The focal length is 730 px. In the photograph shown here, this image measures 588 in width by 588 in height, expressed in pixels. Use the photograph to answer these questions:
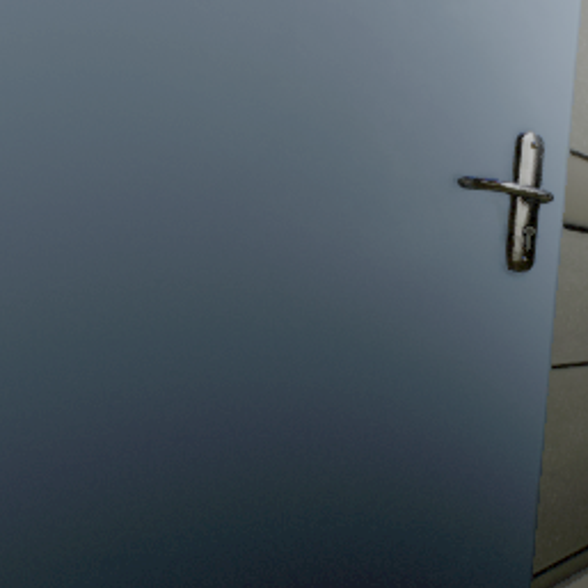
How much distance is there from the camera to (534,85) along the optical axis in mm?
1125

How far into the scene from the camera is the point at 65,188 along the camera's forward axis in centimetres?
74

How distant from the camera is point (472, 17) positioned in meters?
1.03

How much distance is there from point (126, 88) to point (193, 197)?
127 mm

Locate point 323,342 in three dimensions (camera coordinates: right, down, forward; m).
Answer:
(0.04, 0.06, 0.93)

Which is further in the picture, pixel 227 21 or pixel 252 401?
pixel 252 401

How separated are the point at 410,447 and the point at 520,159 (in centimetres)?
47

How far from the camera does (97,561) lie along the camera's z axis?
80 cm

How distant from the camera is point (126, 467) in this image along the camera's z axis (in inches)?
31.8

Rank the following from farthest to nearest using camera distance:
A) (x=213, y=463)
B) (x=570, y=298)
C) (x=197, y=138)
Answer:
(x=570, y=298), (x=213, y=463), (x=197, y=138)

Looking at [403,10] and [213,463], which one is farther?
[403,10]

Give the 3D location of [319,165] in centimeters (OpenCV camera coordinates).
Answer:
(4, -16, 90)

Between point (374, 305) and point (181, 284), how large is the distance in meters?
0.27

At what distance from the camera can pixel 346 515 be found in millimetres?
981

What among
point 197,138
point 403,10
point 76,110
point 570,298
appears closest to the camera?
point 76,110

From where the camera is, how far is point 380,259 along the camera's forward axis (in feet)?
3.19

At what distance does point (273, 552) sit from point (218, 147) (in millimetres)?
480

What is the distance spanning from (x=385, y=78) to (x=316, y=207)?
203mm

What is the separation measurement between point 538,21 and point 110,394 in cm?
85

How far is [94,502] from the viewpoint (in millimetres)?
793

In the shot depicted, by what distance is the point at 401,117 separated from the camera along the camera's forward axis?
969mm

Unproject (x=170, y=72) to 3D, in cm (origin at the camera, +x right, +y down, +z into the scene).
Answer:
(-12, -23, 79)

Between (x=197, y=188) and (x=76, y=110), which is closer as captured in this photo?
(x=76, y=110)
